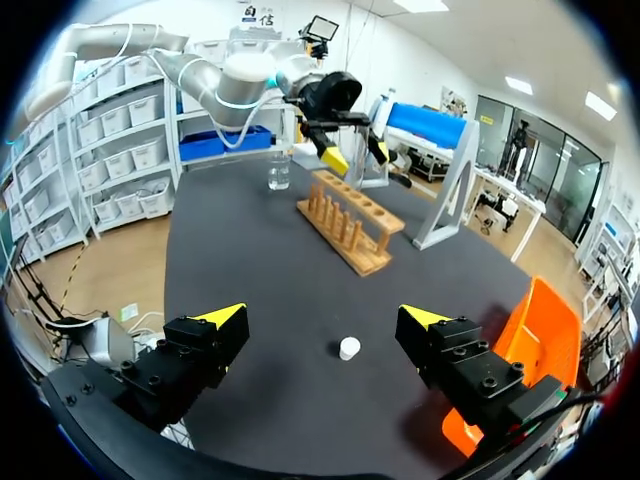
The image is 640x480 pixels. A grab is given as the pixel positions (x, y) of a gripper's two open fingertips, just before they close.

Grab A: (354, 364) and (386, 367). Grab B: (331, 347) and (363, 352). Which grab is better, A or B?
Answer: B

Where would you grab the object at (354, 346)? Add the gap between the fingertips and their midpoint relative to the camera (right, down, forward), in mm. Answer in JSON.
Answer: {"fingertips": [[330, 345], [364, 359]], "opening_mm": 43, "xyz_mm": [27, 138, 215]}

